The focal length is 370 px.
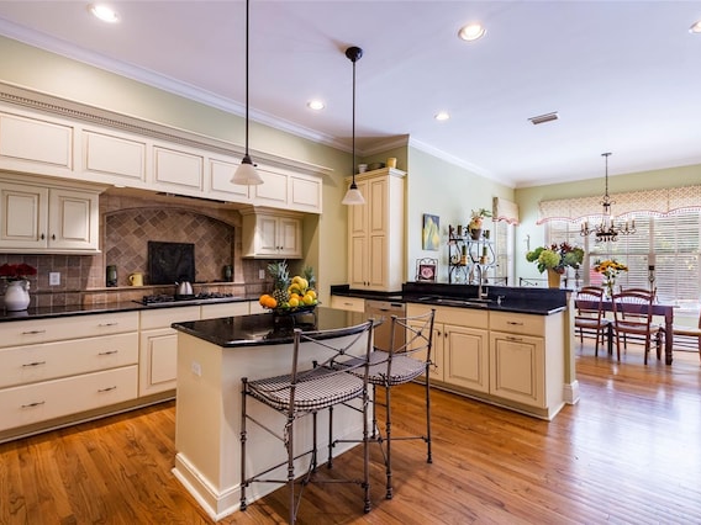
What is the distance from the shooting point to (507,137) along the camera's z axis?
468cm

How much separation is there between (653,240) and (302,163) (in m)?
5.72

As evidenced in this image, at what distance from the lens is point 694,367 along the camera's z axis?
4373 millimetres

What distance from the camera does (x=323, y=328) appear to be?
6.94ft

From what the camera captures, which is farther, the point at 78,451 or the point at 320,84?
the point at 320,84

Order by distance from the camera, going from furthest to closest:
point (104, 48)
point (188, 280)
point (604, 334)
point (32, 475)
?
point (604, 334), point (188, 280), point (104, 48), point (32, 475)

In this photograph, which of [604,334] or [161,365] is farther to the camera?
[604,334]

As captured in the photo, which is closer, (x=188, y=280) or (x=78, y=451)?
(x=78, y=451)

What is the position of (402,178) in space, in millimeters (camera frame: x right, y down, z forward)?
(662, -1065, 4600)

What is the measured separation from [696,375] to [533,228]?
141 inches

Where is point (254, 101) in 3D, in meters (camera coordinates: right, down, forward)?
(-0.96, -1.62, 3.68)

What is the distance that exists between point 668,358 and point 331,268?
171 inches

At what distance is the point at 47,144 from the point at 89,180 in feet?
1.09

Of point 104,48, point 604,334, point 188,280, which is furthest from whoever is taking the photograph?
point 604,334

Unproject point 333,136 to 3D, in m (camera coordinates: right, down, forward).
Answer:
(-0.21, -1.59, 4.58)

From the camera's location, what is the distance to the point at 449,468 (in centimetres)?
229

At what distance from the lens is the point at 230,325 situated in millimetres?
2212

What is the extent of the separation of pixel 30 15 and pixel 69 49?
32 cm

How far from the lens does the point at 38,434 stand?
267cm

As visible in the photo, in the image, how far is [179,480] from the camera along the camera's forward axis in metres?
2.13

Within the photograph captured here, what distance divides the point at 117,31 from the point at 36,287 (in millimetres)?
2102

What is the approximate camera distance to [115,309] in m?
2.95

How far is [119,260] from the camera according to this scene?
139 inches
